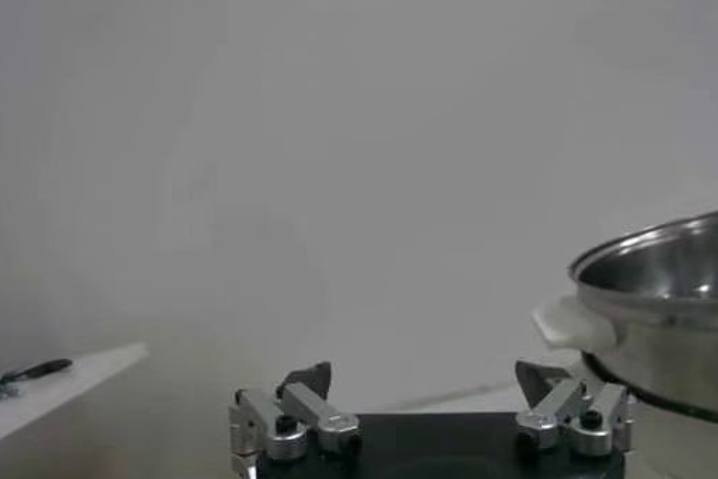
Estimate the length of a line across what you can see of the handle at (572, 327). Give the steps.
Actual size: about 4.1 cm
Edges: (545, 339), (600, 316)
Apparent size = sqrt((600 - 545)^2 + (339 - 316)^2) = 60 px
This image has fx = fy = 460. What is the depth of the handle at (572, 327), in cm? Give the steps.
Distance = focal length * actual size / apparent size = 460 * 4.1 / 60 = 31.4 cm
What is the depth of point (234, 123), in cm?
65.6
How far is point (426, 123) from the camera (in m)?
0.649
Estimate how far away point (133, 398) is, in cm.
73.1
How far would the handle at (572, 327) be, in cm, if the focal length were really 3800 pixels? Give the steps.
Distance = focal length * actual size / apparent size = 3800 * 4.1 / 60 = 259.7 cm
